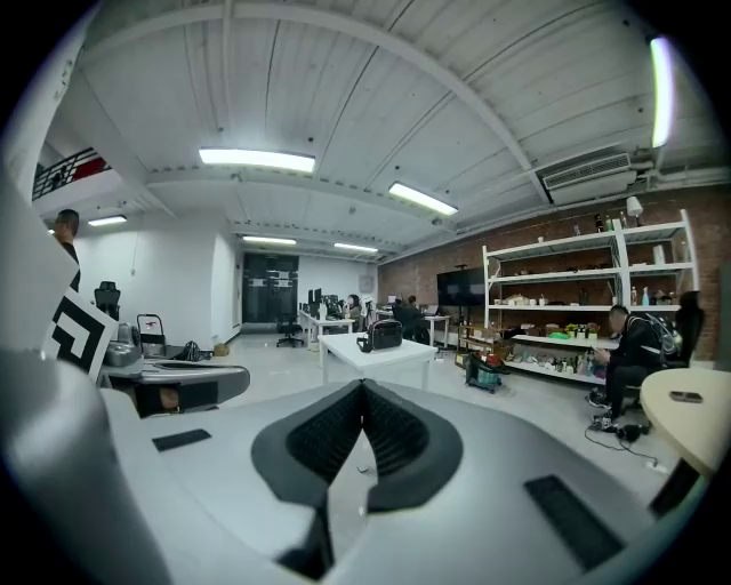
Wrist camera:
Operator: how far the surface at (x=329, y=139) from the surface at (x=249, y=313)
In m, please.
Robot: 5.11 m
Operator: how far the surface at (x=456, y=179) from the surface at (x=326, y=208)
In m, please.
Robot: 2.35 m
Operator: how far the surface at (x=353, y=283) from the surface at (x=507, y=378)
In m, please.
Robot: 5.12 m
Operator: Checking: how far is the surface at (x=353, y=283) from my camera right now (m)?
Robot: 6.11 m
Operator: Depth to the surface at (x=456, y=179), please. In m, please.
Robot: 2.08 m
